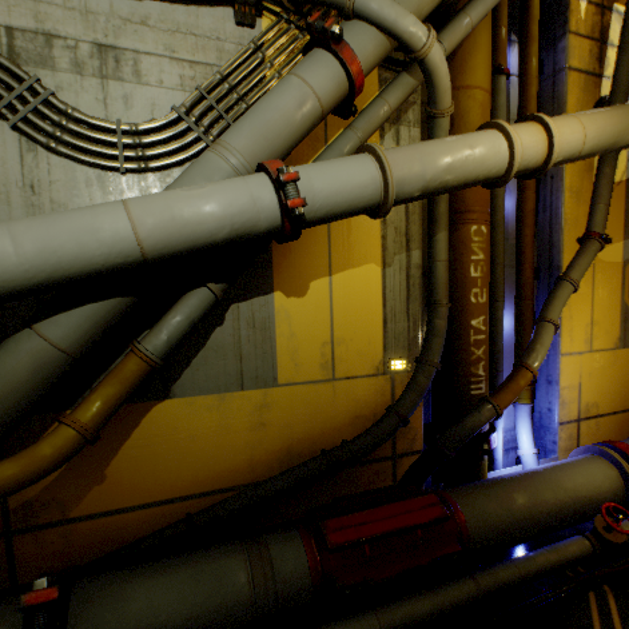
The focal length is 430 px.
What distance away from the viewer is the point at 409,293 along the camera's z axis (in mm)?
5188

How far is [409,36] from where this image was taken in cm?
411

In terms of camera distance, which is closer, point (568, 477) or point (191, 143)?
point (191, 143)

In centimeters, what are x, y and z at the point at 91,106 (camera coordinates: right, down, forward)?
(-194, -181, 408)

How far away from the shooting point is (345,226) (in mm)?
4891

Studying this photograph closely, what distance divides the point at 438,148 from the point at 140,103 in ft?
9.04

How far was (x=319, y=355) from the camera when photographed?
482 cm

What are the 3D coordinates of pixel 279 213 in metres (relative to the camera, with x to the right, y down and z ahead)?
(-0.25, -0.77, 3.41)

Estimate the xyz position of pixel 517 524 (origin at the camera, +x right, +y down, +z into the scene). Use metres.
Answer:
(2.16, 2.23, 4.23)

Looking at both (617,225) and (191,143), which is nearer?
(191,143)

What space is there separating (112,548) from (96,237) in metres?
3.06

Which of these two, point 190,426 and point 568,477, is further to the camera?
point 568,477

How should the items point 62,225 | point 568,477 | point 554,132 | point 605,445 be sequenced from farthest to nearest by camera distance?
point 605,445 → point 568,477 → point 554,132 → point 62,225

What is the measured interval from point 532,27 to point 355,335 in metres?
4.81

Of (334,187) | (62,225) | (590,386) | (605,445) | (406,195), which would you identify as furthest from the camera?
(590,386)

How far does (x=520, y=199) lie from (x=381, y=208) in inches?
124

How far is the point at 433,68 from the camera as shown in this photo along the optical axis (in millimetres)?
4374

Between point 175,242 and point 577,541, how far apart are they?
479 centimetres

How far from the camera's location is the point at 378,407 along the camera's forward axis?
5.09m

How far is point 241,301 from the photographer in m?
4.53

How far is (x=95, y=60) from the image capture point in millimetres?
4085

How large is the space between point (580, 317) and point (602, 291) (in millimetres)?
613

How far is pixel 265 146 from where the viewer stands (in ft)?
12.6
